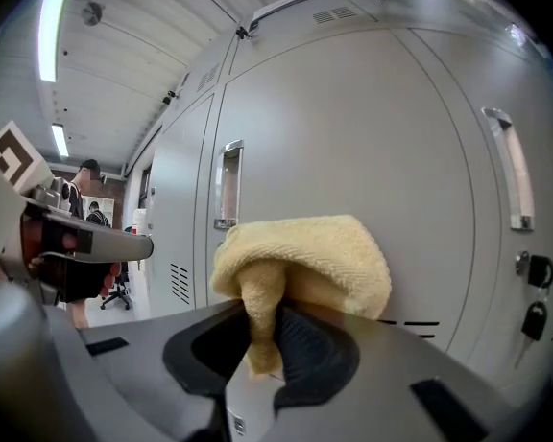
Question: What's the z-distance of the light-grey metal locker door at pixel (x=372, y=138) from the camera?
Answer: Close to 3.5 inches.

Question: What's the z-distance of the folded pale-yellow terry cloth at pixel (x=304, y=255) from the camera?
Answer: Close to 3.2 inches.

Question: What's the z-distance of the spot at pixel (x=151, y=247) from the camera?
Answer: Close to 4.9 inches.

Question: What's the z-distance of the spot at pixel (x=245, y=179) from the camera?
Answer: Close to 5.7 inches.

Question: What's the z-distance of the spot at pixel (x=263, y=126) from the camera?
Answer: Close to 5.5 inches.

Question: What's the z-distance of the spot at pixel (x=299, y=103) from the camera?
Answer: Close to 4.7 inches.

